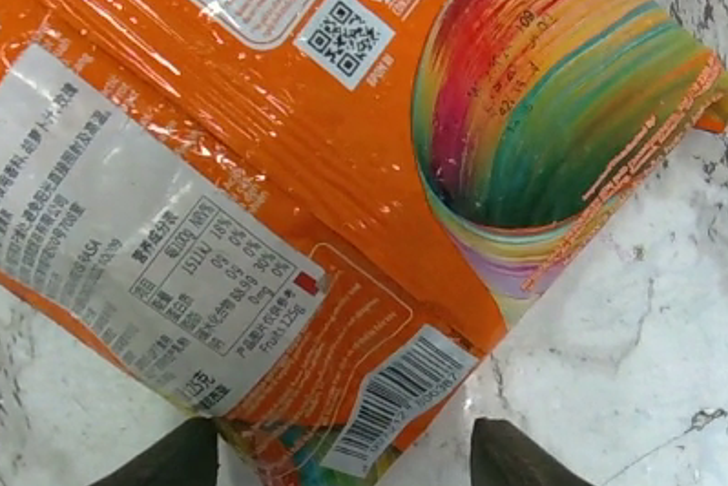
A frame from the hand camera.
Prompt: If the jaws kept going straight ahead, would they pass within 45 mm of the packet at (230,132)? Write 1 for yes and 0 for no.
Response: 0

